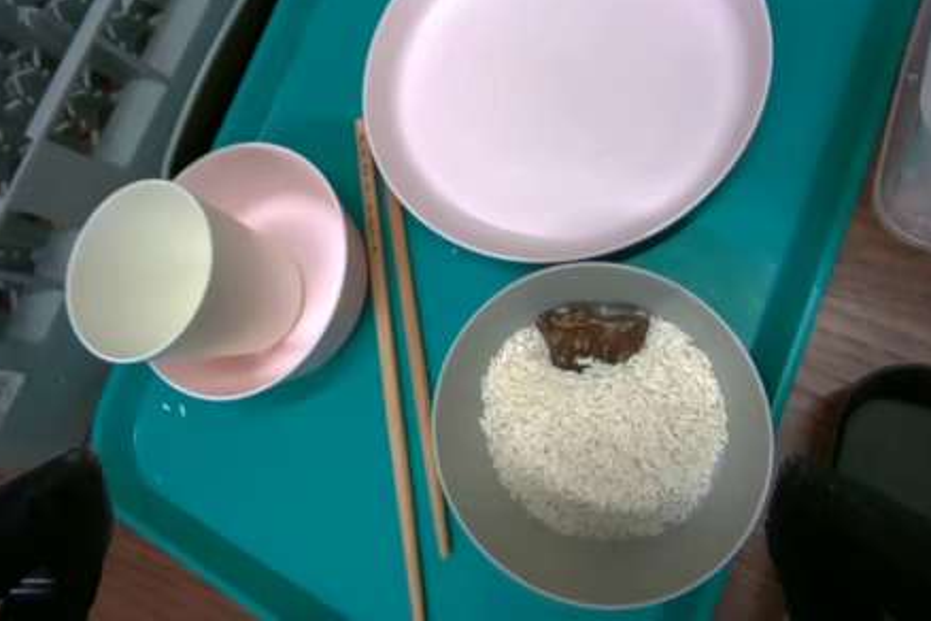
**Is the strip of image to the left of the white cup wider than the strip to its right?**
No.

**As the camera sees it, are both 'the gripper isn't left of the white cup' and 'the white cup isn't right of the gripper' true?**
Yes.

